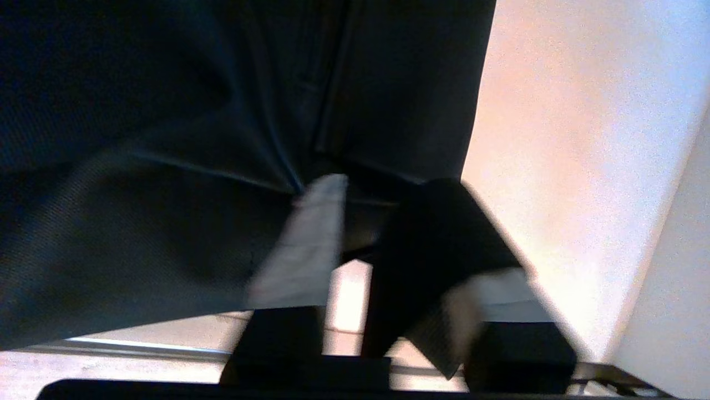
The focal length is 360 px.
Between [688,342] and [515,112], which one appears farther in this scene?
[688,342]

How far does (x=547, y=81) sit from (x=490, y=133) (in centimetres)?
8.5

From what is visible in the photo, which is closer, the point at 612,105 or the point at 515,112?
the point at 515,112

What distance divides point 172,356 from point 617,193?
1.589ft

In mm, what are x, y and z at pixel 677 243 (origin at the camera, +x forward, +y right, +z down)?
(473, 427, 50)

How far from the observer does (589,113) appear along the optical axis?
366mm

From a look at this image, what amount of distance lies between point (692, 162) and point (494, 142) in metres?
0.396

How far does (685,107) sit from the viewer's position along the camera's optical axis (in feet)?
1.582

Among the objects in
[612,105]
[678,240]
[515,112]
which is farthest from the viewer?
[678,240]

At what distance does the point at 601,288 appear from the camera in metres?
0.445

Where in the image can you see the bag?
(139, 139)

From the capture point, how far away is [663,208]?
1.620 ft

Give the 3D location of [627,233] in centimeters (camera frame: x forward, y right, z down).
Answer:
(45.4, 34.5, 3.5)

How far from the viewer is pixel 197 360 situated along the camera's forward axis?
0.707ft

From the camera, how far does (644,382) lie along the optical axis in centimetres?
44.7

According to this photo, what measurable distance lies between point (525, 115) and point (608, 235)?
22.7cm

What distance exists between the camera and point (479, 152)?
294 millimetres

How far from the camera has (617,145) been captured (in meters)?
0.406

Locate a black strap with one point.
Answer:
[433,238]
